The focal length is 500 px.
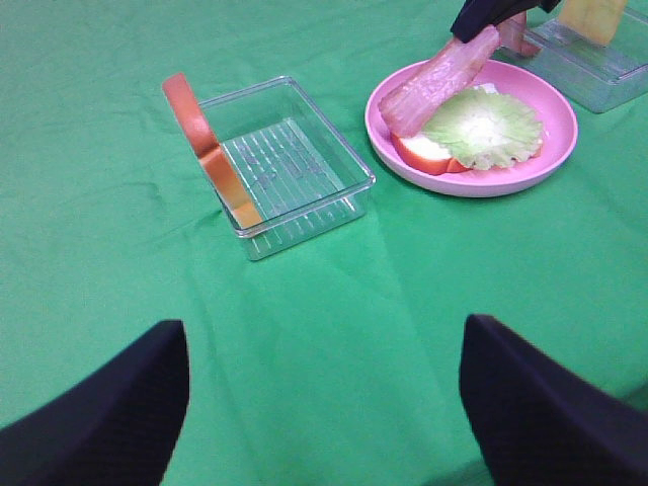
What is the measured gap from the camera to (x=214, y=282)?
43.2 cm

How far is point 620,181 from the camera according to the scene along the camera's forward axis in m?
0.486

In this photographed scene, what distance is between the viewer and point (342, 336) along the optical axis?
392mm

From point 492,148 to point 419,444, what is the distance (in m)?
0.285

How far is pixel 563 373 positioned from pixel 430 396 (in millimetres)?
288

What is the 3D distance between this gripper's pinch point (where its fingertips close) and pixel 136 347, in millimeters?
43

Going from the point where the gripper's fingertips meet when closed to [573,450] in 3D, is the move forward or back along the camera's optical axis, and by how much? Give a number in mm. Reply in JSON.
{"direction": "back", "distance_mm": 48}

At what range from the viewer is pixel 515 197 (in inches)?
18.87

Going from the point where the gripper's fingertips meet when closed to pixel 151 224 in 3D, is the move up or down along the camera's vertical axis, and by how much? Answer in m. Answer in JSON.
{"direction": "up", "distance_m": 0.029}

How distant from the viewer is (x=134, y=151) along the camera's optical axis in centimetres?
55.5

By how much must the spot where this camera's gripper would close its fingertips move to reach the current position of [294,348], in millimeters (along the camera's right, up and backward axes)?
(-22, -67, -267)

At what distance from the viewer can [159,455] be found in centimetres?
10.2

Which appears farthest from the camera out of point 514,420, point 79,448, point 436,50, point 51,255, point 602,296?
point 436,50

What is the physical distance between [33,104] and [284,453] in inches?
20.90

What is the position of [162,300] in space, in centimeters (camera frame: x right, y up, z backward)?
(-13.5, -6.7, -42.4)

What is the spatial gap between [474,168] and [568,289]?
14.1cm

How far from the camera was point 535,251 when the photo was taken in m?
0.437

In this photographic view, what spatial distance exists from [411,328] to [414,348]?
1.7cm

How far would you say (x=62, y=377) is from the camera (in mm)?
383

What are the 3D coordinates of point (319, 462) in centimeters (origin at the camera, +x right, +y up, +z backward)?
(-0.2, -16.0, -33.3)

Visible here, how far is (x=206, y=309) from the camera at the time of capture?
1.362 ft

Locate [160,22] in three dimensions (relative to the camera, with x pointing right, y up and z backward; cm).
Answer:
(-24.0, 29.4, -74.8)

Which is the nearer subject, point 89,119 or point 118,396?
point 118,396

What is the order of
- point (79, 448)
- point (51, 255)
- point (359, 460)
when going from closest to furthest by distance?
1. point (79, 448)
2. point (359, 460)
3. point (51, 255)

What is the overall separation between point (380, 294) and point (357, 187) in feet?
0.308
